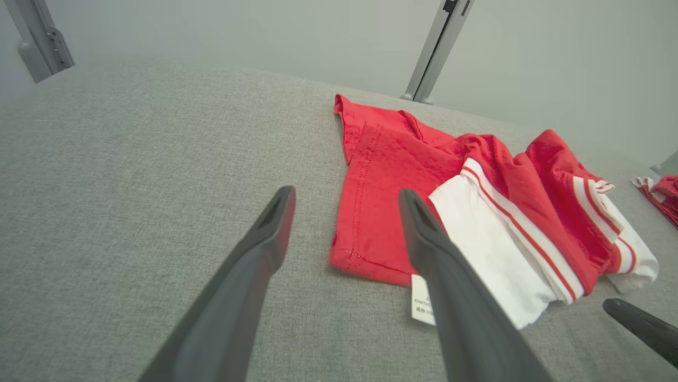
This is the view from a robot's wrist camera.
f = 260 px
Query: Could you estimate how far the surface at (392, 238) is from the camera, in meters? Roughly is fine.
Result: 0.20 m
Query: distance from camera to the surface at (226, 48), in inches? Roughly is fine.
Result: 27 in
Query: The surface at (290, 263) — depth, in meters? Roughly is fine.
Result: 0.18 m
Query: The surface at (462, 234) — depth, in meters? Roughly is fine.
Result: 0.21 m
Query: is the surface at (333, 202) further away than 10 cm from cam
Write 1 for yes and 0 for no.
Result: 1
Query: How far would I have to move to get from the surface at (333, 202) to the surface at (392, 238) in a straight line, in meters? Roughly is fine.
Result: 0.06 m
